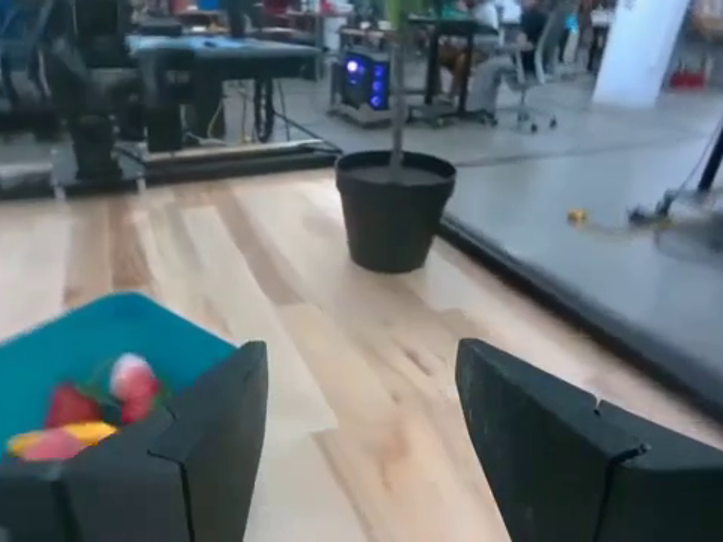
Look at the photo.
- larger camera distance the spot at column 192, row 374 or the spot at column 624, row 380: the spot at column 624, row 380
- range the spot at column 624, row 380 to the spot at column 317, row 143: 63.8 cm
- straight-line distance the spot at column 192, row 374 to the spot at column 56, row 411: 8.3 cm
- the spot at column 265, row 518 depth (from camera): 25.9 cm
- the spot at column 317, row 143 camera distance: 87.3 cm
